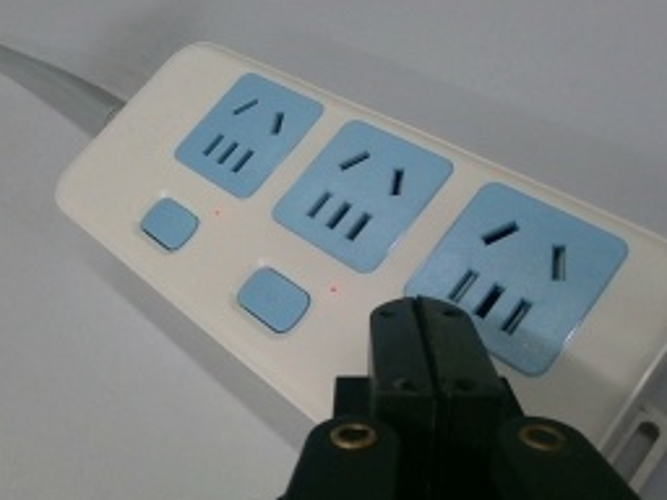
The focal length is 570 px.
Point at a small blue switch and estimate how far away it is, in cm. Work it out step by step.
Location: (274, 298)
Endpoints: (259, 319), (288, 280)
Span in pixels = sqrt((288 - 259)^2 + (319 - 280)^2) = 49 px
Actual span: about 1.1 cm
Depth = focal length * actual span / span in pixels = 570 * 1.1 / 49 = 12.8 cm
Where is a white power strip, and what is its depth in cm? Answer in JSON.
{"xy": [290, 212], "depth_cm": 13.8}
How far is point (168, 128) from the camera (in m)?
0.165
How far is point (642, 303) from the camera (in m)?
0.106
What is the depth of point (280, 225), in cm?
13.8
